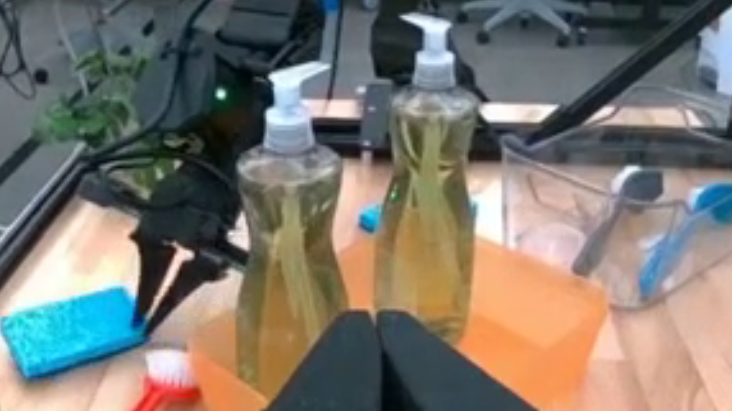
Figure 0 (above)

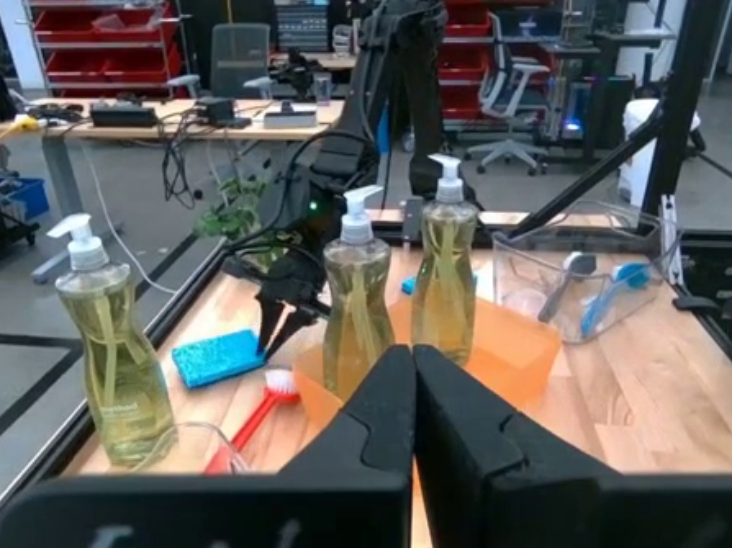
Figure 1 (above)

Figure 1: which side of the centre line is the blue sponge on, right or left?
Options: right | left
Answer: left
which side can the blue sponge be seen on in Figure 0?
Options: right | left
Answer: left
